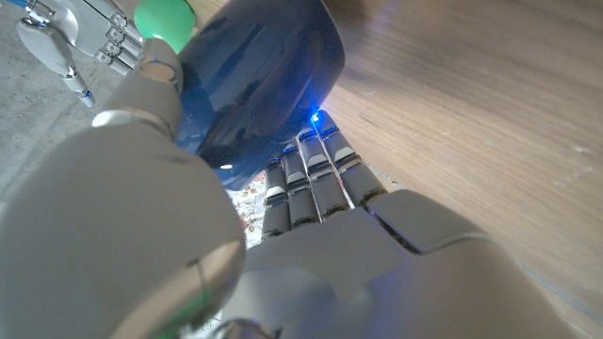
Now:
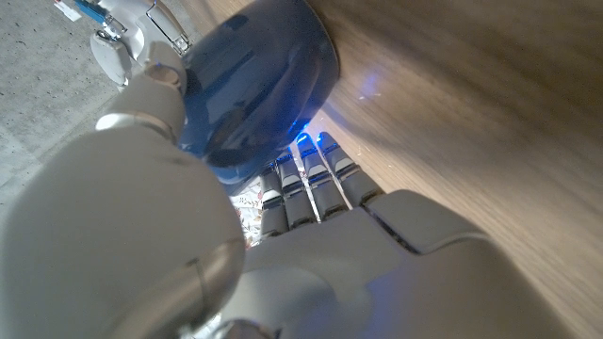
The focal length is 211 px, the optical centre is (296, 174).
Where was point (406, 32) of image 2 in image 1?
out of view
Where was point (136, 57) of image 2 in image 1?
[74, 43]
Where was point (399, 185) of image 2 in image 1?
[348, 80]
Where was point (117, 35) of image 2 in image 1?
[45, 19]
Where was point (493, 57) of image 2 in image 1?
out of view
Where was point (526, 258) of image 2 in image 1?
[441, 81]
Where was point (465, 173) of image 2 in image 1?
[382, 20]
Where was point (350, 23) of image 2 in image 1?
out of view
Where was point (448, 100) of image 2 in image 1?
out of view
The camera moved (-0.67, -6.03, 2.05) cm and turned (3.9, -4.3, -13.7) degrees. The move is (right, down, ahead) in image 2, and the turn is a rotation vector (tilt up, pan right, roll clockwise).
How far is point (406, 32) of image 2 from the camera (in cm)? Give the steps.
In image 1: out of view, so can't triangulate
Estimated depth ~ 8.6 cm
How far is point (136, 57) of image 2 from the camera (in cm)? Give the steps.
In image 1: (74, 43)
Lens distortion: small, but non-square pixels can throw off triangulation
Estimated depth ~ 33.2 cm
